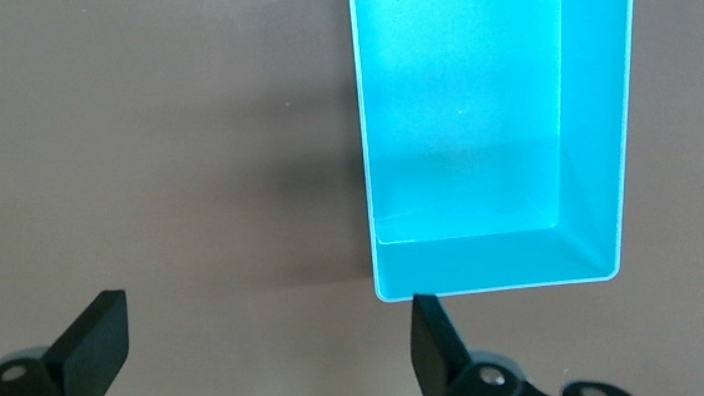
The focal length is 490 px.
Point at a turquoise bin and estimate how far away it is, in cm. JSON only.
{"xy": [494, 55], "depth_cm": 51.9}
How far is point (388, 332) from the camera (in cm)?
60.4
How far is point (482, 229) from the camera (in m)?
0.57
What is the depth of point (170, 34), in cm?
51.8
